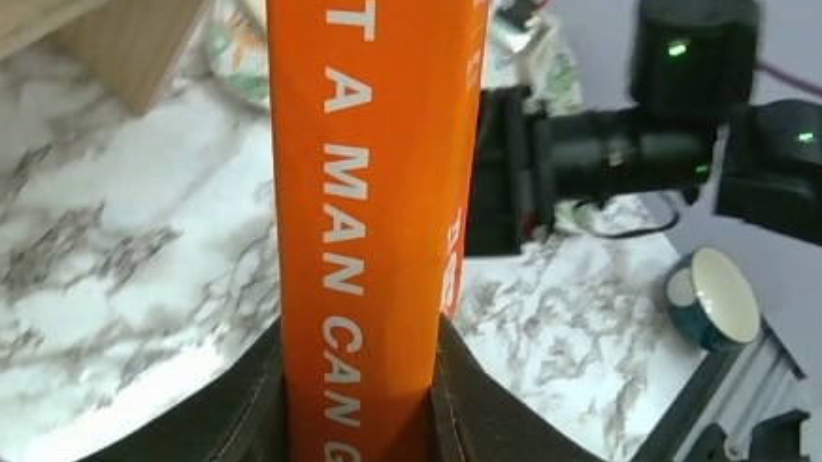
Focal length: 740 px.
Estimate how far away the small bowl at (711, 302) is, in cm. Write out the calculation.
True size: about 10.8 cm
Edges: (686, 254), (732, 347)
Apparent size = sqrt((732 - 686)^2 + (347 - 254)^2) = 104 px
Depth = focal length * true size / apparent size = 740 * 10.8 / 104 = 76.8 cm
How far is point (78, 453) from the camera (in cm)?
43.8
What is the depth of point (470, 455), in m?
0.077
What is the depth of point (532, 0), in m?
0.440
